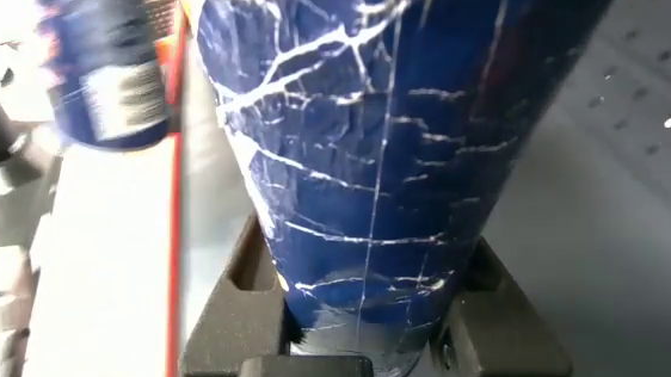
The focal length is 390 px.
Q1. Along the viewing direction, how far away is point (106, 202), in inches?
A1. approximately 11.0 in

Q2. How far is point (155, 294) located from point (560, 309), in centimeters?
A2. approximately 23.1 cm

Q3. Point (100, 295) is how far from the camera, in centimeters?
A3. approximately 23.4 cm

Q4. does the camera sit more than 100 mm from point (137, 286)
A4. yep

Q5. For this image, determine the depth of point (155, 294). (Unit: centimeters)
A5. approximately 22.8 cm

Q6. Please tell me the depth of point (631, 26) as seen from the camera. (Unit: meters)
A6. approximately 0.238 m

